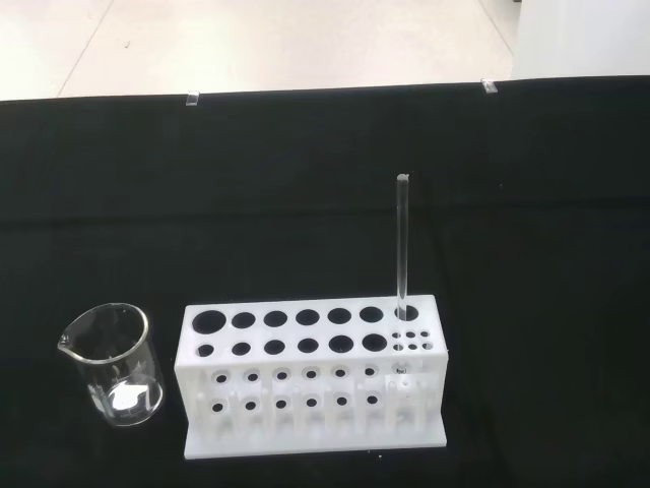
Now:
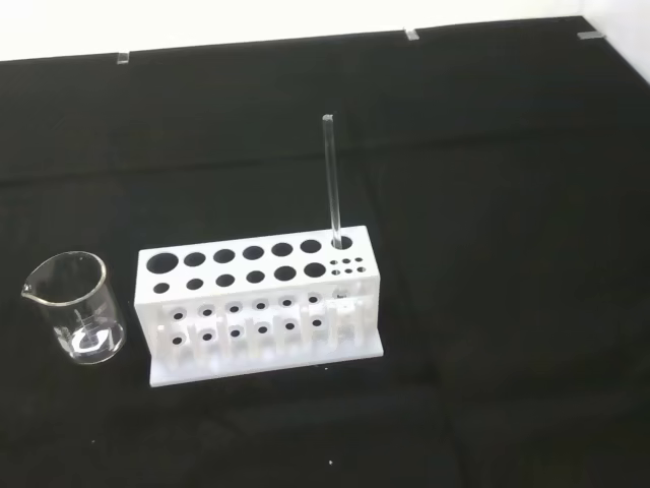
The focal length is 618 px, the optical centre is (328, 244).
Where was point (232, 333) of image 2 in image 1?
[277, 404]
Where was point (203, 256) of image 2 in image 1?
[253, 317]
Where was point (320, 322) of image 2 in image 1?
[376, 399]
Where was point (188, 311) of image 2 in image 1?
[232, 375]
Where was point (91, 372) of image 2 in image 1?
[124, 436]
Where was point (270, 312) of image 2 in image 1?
[321, 383]
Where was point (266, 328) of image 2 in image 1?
[315, 401]
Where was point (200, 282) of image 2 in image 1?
[247, 346]
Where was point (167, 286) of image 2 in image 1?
[211, 348]
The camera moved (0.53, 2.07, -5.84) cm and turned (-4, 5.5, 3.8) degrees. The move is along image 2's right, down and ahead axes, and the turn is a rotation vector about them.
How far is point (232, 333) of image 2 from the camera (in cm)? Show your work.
Same point in image 1: (277, 404)
Lens distortion: small
Without the rotation = (277, 404) rotated by (4, -5.5, -3.8) degrees = (227, 365)
Shift in y = 365 − 333 = 32 px
Pixels from centre = 365 − 244 = 121 px
Depth = (focal length × move down − pixels from centre × move ahead) / shift = (618 × 2.07 − 121 × (-5.84)) / 32 = (1279.26 − (-706.64)) / 32 = 1985.9 / 32 = 62.1 cm
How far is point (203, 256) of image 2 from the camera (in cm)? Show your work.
Same point in image 1: (253, 317)
Lens distortion: small
Without the rotation = (253, 317) rotated by (4, -5.5, -3.8) degrees = (196, 281)
Shift in y = 281 − 256 = 25 px
Pixels from centre = 281 − 244 = 37 px
Depth = (focal length × move down − pixels from centre × move ahead) / shift = (618 × 2.07 − 37 × (-5.84)) / 25 = (1279.26 − (-216.08)) / 25 = 1495.34 / 25 = 59.8 cm
